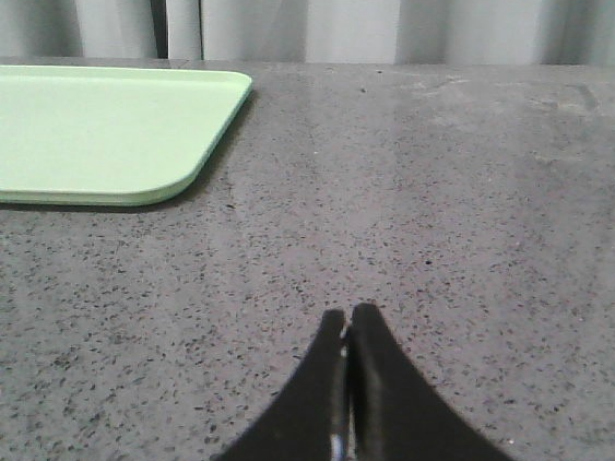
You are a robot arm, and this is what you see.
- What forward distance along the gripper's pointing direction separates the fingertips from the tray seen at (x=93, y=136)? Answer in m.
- 0.297 m
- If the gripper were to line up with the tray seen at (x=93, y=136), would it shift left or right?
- Left
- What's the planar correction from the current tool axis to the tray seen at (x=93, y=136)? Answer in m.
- 0.195 m to the left, then 0.026 m down
